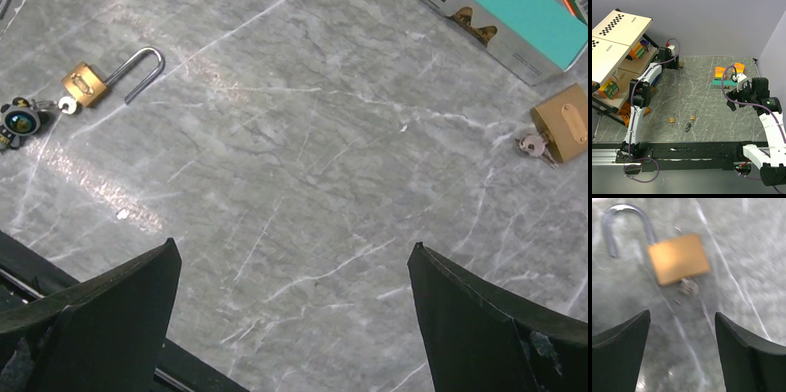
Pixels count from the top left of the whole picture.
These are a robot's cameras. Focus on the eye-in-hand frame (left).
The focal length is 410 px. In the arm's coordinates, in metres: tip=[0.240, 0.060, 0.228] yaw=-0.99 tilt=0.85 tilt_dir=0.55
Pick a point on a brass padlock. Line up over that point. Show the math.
Brass padlock: at (567, 124)
Where the gripper would land: (295, 217)
Offset right in the picture ~ 0.243 m
Offset up in the picture ~ 0.084 m
Picture right, in the arm's axes = (cos(yaw), sin(yaw)) = (cos(-0.99), sin(-0.99)) = (0.549, -0.836)
Picture up, in the arm's axes = (-sin(yaw), cos(yaw)) = (0.836, 0.549)
Move = offset right * picture right + offset up * picture up = 0.243 * (0.549, -0.836) + 0.084 * (0.836, 0.549) = (0.204, -0.157) m
Goal = tip + move = (0.240, 0.060) + (0.204, -0.157) = (0.444, -0.097) m
Distance to move = sqrt(0.204**2 + (-0.157)**2) = 0.257 m
Already lined up (within 0.02 m)? 0.257 >= 0.02, so no
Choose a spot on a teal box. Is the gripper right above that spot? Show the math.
Teal box: at (497, 4)
Where the gripper would land: (295, 217)
Offset right in the picture ~ 0.159 m
Offset up in the picture ~ 0.172 m
Picture right, in the arm's axes = (cos(yaw), sin(yaw)) = (cos(-0.99), sin(-0.99)) = (0.549, -0.836)
Picture up, in the arm's axes = (-sin(yaw), cos(yaw)) = (0.836, 0.549)
Move = offset right * picture right + offset up * picture up = 0.159 * (0.549, -0.836) + 0.172 * (0.836, 0.549) = (0.231, -0.038) m
Goal = tip + move = (0.240, 0.060) + (0.231, -0.038) = (0.471, 0.022) m
Distance to move = sqrt(0.231**2 + (-0.038)**2) = 0.234 m
Lined up (within 0.02 m)? 0.234 >= 0.02, so no
